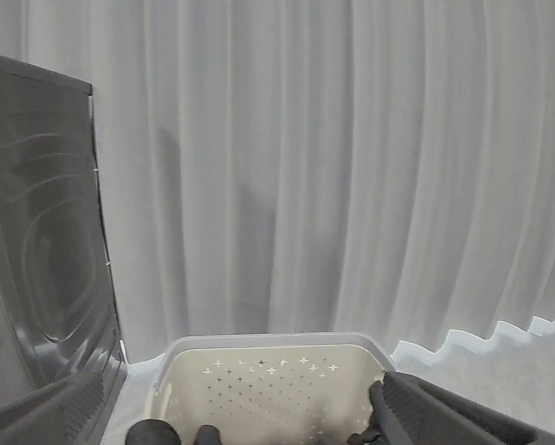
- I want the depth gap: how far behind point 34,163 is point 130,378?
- Around 40.1 cm.
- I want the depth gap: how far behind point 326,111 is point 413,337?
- Around 25.7 cm.
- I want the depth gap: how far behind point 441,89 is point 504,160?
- Around 11.5 cm.
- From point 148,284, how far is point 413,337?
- Around 89.9 cm.
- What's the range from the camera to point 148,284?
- Around 81.9 cm.
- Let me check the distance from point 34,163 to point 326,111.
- Around 65.0 cm.
